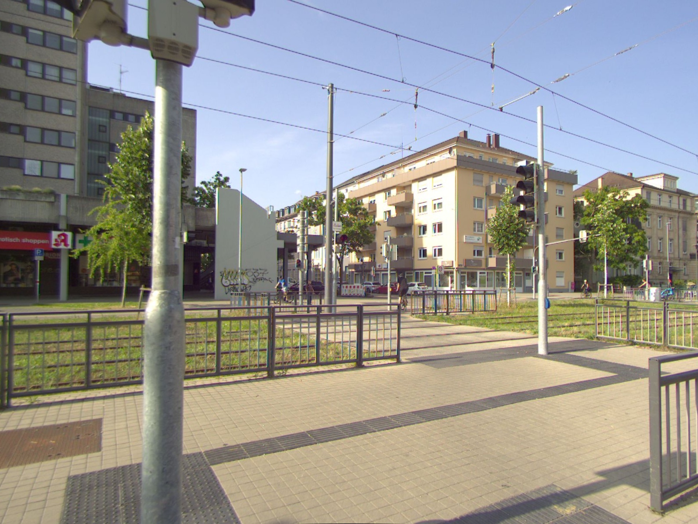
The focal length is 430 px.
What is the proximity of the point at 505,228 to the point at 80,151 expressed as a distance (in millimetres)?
42486

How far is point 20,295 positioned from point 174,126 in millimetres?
36266

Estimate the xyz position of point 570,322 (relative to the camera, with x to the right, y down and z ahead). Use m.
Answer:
(7.13, 1.86, 13.69)

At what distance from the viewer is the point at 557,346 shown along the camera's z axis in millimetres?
8490

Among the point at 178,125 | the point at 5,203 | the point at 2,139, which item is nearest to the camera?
the point at 178,125

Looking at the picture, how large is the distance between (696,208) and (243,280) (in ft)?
272

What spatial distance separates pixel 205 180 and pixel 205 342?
114 feet

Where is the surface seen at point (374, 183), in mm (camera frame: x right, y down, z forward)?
(3816, -11015, 62469)

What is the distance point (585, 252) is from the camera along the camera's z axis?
6305 centimetres

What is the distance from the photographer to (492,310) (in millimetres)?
17950

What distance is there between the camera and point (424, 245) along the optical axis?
53.4m

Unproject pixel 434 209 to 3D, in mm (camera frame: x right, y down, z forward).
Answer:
(10334, -6069, 52001)

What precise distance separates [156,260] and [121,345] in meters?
8.04

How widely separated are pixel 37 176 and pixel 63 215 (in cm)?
1405

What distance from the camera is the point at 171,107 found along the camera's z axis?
1846 mm

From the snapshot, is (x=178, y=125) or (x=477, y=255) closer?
(x=178, y=125)

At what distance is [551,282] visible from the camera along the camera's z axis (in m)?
55.2

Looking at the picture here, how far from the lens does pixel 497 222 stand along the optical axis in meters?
22.3

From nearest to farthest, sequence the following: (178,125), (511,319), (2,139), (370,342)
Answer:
1. (178,125)
2. (370,342)
3. (511,319)
4. (2,139)

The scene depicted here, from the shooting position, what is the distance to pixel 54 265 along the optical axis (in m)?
33.3

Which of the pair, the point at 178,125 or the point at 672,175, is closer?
the point at 178,125

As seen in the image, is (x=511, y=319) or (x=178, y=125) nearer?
(x=178, y=125)

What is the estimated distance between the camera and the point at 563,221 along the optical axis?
56585mm
